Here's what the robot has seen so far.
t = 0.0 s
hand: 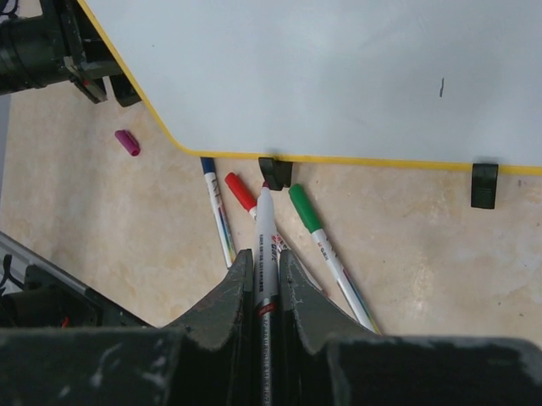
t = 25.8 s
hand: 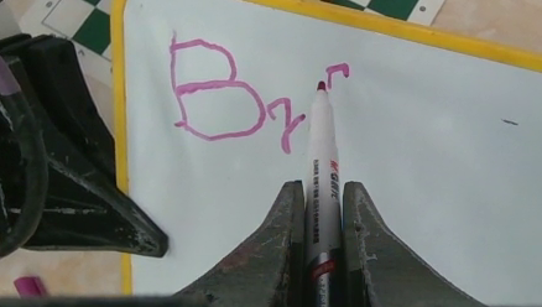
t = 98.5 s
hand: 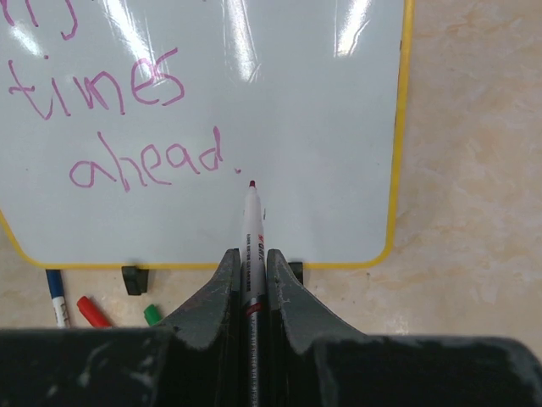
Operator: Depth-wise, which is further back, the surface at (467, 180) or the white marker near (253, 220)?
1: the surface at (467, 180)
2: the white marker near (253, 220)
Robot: 1
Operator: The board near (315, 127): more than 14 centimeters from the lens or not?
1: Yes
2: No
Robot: 1
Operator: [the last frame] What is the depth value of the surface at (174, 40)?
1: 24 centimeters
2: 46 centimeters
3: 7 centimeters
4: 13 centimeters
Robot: 1
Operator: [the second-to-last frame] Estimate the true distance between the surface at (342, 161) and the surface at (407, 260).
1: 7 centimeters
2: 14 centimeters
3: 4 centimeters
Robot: 2
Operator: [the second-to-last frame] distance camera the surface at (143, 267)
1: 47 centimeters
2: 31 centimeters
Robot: 2
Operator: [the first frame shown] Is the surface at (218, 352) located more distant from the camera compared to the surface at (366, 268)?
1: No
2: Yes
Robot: 1
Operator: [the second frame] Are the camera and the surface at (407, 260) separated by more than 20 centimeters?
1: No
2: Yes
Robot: 1
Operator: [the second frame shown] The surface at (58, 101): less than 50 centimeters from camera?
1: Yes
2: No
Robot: 1
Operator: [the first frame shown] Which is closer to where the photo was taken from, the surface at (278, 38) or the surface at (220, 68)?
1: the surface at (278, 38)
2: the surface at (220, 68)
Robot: 1
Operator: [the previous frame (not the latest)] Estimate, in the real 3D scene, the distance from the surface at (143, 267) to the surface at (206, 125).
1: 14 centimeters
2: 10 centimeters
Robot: 2
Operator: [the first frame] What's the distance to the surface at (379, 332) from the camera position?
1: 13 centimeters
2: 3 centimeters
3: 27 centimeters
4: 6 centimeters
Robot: 3
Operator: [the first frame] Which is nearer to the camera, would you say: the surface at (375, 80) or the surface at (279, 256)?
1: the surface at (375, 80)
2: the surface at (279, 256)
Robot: 2
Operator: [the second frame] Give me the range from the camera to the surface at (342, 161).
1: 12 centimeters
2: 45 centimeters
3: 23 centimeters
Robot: 3
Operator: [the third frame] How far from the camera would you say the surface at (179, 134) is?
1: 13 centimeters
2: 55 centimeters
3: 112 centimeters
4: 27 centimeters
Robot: 4
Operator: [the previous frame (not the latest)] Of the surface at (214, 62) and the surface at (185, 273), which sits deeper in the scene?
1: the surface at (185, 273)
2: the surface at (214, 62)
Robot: 1
